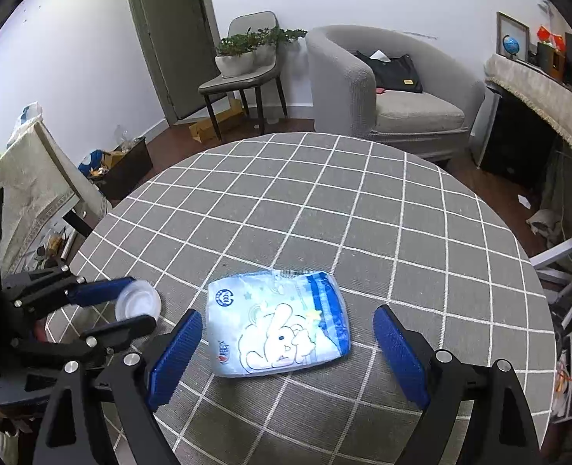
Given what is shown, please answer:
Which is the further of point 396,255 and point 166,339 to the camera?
point 396,255

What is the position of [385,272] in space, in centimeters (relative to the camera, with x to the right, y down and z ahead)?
(6.6, 2.6, 14.7)

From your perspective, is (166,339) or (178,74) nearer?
(166,339)

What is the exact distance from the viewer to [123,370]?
0.190 feet

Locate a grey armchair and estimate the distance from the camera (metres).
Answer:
(385, 86), 0.895 metres

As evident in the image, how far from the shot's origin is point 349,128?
72.2 cm

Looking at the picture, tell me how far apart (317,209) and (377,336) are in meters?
0.12

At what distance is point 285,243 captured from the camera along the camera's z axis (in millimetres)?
176

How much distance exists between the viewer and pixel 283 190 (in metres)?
0.21

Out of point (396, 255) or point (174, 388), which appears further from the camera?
point (396, 255)

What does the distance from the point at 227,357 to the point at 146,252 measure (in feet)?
0.44

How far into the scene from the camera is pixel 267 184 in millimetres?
225

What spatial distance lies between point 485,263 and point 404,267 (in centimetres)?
7.4

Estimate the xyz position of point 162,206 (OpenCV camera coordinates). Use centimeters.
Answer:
(-13.2, -2.9, 23.1)

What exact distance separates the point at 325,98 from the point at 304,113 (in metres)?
0.73

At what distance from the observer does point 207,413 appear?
0.332 ft

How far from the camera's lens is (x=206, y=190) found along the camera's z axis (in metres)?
0.23

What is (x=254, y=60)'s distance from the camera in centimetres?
110.8
